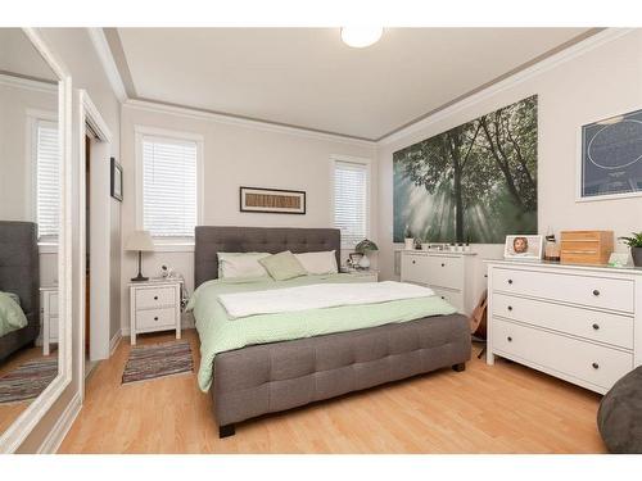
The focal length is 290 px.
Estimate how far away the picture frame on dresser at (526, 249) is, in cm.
267.8
